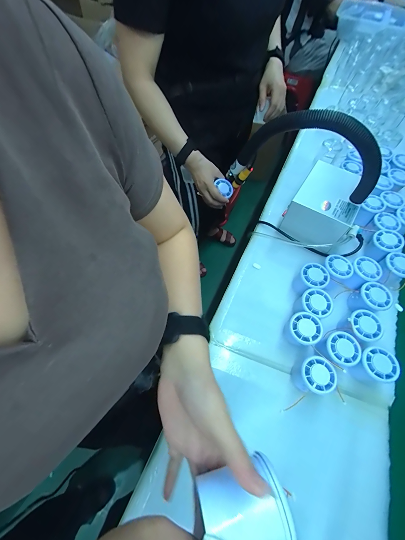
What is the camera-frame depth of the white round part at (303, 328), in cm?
43.1
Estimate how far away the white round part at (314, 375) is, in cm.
40.0
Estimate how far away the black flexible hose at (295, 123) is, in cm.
44.9
